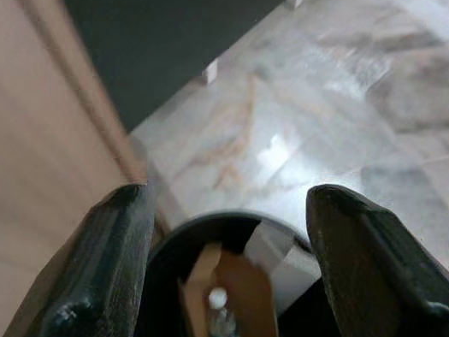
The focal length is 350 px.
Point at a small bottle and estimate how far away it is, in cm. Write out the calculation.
Position in the image: (223, 329)
Edges: (208, 327), (236, 323)
Span in the image = √((236 - 208)² + (327 - 323)²) = 28 px
Actual span ≈ 5.0 cm
Depth = focal length × actual span / span in the image = 350 × 5.0 / 28 = 62.5 cm
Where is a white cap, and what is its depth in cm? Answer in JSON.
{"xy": [217, 295], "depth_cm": 60.0}
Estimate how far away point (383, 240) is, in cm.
6.6
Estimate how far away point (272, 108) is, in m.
0.95
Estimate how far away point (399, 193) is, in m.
0.83
